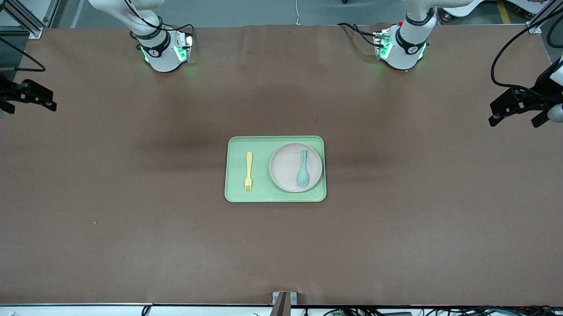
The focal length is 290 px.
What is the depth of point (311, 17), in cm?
246.7
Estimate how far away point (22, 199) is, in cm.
110.0
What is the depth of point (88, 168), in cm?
114.7
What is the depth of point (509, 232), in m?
1.03
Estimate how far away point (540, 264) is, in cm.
98.7
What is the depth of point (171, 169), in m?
1.14
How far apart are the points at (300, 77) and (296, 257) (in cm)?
75.1
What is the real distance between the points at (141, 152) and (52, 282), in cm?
53.0
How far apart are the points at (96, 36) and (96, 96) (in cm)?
33.2
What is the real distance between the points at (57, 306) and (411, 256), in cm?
121.2
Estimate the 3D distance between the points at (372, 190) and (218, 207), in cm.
58.1
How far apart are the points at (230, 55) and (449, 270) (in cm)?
123.0
